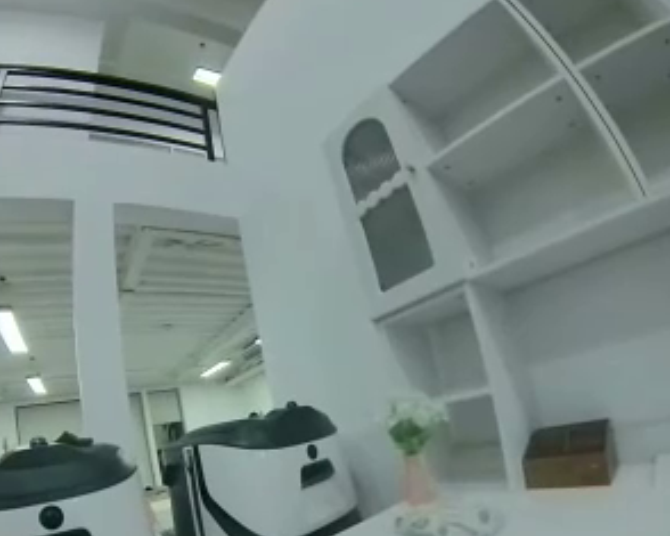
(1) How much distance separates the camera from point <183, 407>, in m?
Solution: 4.202 m
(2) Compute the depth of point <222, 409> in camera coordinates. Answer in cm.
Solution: 444.2 cm
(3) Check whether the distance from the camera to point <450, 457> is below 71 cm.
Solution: no
